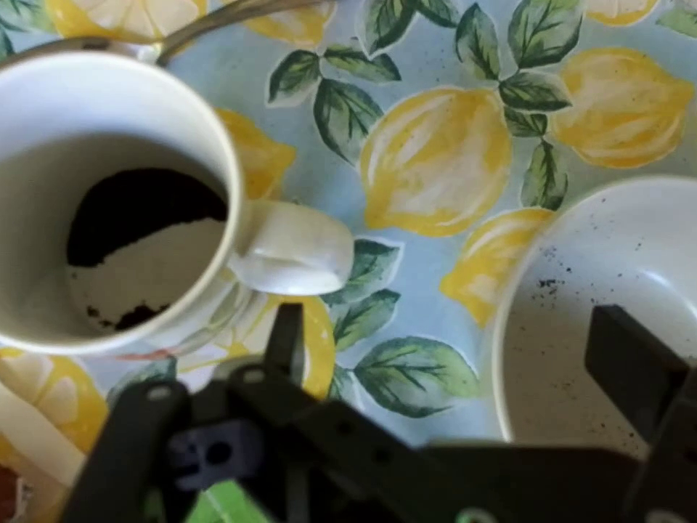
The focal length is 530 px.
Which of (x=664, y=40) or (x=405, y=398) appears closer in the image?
(x=405, y=398)

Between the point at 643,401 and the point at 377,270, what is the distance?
132 mm

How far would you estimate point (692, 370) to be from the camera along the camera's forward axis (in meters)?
0.120

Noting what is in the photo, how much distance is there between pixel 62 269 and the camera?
8.63 inches

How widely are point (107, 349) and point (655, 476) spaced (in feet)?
0.397

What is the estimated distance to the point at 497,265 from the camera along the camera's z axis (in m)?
0.250

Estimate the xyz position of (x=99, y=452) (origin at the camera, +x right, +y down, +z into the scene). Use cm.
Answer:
(-4.3, 3.3, 9.1)

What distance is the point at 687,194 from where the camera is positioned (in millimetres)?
202

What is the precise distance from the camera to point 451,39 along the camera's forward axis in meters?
0.275

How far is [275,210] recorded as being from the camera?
0.158 metres

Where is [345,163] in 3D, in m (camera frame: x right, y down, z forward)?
(-0.001, -0.047, 0.254)

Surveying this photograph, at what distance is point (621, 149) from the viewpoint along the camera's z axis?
0.272m

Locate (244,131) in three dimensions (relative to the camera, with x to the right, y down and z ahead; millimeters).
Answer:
(-49, -62, 252)

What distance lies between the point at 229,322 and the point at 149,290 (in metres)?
0.036

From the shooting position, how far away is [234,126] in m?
0.252

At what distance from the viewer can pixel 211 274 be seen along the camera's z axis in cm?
14.0

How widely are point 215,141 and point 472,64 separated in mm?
172

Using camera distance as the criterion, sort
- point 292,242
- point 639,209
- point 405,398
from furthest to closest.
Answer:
point 405,398 → point 639,209 → point 292,242

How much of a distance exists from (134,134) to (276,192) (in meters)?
0.073

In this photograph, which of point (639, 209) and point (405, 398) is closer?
point (639, 209)

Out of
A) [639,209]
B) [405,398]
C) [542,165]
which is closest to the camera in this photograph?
[639,209]

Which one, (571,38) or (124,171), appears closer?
(124,171)

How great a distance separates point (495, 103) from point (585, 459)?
21.4cm
